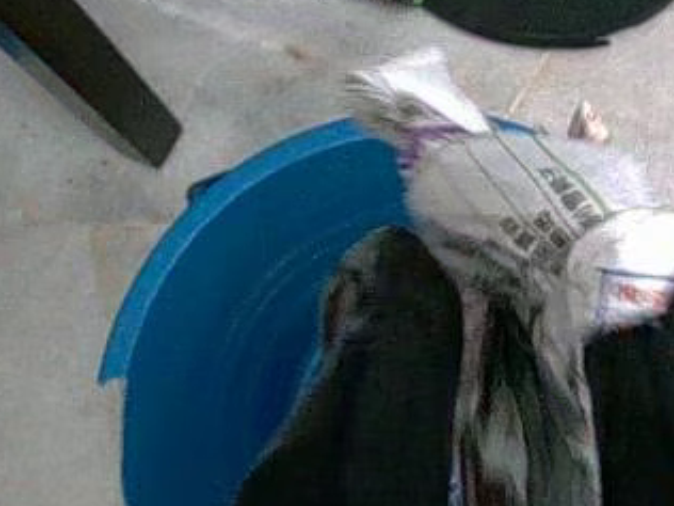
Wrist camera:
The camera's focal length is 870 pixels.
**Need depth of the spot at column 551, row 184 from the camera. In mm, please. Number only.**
75

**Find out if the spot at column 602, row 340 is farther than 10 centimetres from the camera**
Nope.

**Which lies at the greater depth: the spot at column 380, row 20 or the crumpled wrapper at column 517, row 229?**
spot at column 380, row 20

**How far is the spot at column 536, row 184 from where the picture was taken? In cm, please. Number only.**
7.5

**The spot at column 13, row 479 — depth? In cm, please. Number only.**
63.0

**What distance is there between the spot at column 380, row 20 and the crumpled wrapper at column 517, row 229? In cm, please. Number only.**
61.0

